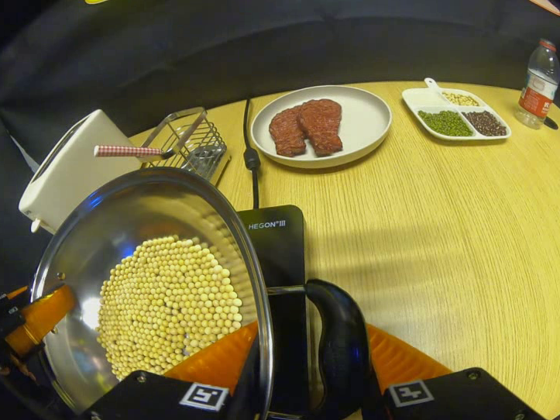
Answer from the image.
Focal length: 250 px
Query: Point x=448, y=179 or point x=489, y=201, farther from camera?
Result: point x=448, y=179
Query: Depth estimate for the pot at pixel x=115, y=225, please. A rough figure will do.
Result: about 0.21 metres
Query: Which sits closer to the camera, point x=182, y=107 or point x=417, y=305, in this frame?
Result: point x=417, y=305
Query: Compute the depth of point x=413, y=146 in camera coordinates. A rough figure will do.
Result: about 0.30 metres
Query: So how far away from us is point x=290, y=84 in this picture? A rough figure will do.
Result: about 0.48 metres
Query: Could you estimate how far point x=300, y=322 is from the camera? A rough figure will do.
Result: about 0.16 metres
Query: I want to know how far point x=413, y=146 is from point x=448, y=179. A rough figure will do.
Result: about 0.08 metres
